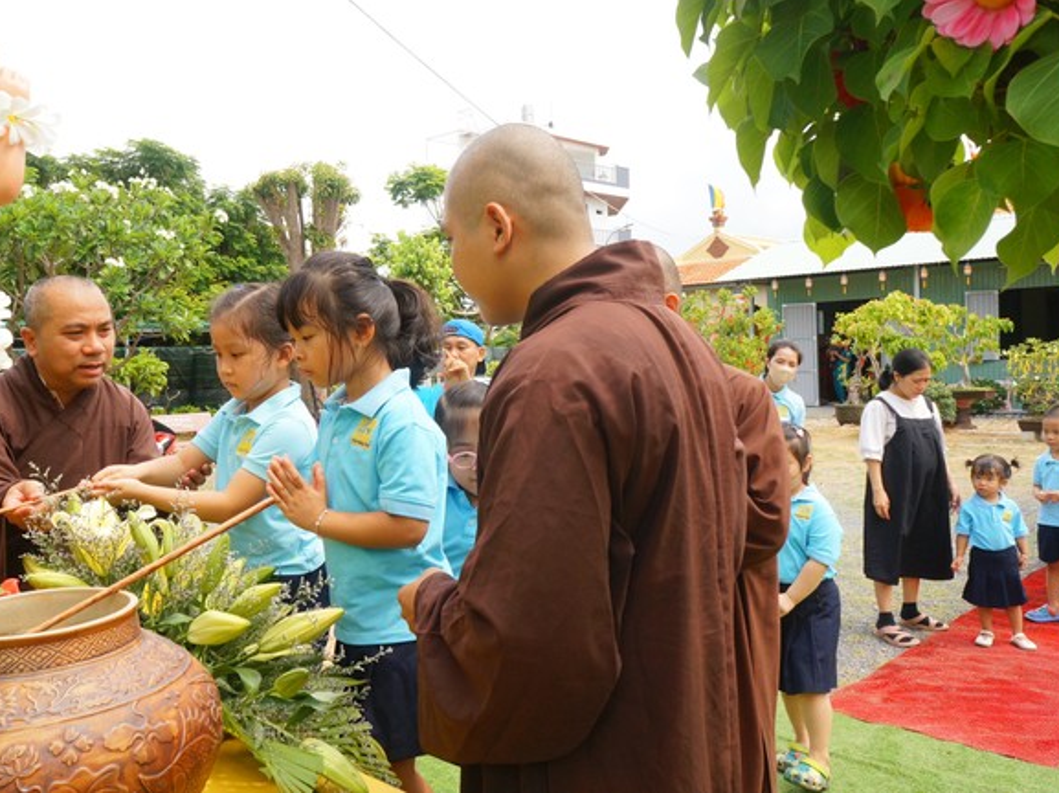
- For this image, determine the depth of the child in blue polo shirt at (239, 445). Give it in meters.
- Estimated at 3.39 m.
- Could you estimate how far the monk in brown robe at (37, 426) is from the camera in meters?
- Its depth is about 3.26 m.
- Please determine how far apart the child in blue polo shirt at (239, 445) and the monk in brown robe at (37, 426) are. Give it in meters.
- Roughly 0.56 m.
